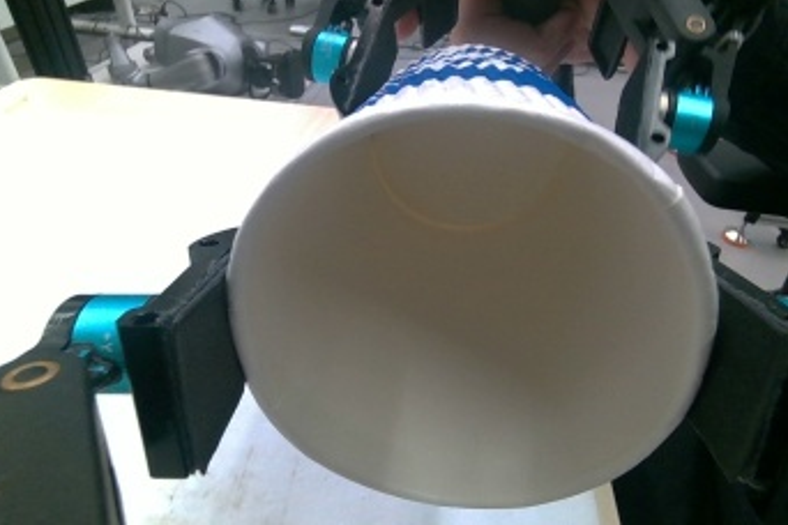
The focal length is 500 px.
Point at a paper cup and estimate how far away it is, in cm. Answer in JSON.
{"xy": [388, 229], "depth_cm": 10.2}
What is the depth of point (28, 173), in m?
0.406
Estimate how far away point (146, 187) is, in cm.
40.1
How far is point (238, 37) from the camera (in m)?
1.886
